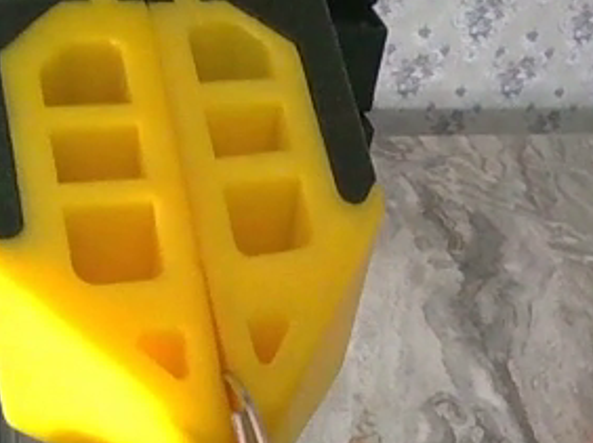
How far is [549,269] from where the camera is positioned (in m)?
0.669

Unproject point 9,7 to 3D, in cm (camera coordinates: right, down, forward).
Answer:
(-3.7, -2.7, 10.9)

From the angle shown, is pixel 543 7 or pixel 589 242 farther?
pixel 543 7

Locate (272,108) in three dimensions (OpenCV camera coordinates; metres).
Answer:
(-0.003, -0.015, 0.109)

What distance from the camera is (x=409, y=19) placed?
774 millimetres

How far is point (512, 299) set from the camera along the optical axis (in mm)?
636

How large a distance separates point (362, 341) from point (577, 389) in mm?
158

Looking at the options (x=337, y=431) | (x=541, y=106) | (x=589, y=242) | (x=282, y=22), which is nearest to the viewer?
(x=282, y=22)

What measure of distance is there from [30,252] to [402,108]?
2.528ft

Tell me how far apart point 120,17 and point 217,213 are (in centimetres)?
3.1

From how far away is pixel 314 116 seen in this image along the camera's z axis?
0.110m

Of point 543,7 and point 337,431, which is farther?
point 543,7

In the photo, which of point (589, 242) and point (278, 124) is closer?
point (278, 124)

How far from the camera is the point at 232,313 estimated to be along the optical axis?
0.310 ft

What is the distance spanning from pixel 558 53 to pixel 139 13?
2.605 ft

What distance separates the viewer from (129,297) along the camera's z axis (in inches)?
3.63

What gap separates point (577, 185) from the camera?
76.7 centimetres

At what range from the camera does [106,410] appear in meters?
0.094

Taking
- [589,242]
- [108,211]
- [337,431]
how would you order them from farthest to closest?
[589,242] → [337,431] → [108,211]

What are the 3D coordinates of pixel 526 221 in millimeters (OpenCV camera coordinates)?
(201, 0, 714)

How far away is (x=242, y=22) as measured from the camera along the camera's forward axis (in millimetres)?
114

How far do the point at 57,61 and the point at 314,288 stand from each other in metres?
0.043
